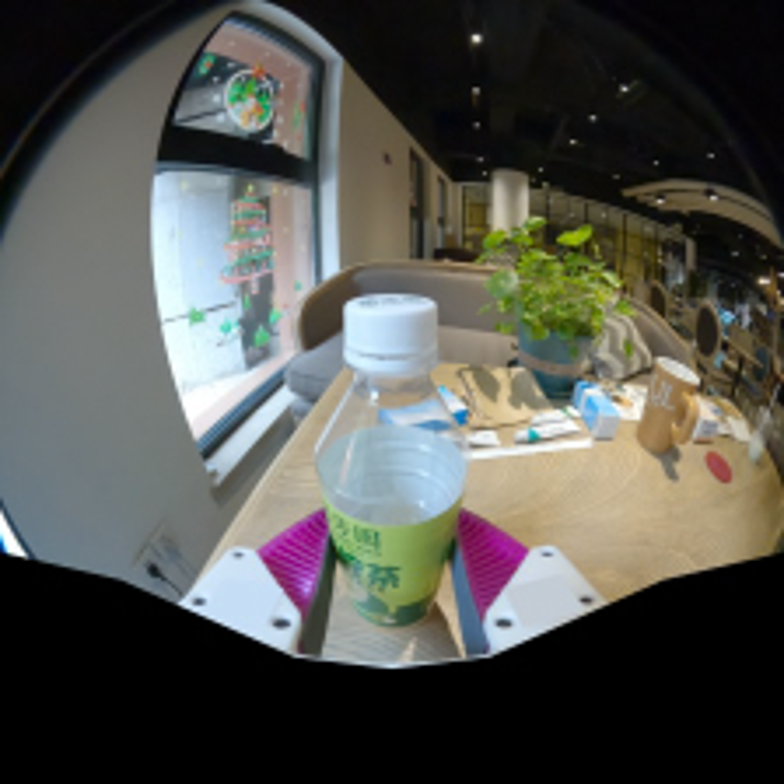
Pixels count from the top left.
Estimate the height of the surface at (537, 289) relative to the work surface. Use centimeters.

18.0 centimeters

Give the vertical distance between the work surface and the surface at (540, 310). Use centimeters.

15.0 centimeters

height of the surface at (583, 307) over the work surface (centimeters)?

16.6 centimeters

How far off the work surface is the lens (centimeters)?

23.4 centimeters

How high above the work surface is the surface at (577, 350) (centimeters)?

9.1 centimeters

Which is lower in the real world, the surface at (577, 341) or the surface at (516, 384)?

the surface at (516, 384)

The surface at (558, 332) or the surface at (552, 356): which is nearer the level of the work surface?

the surface at (552, 356)

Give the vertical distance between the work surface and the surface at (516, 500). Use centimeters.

0.0 centimeters

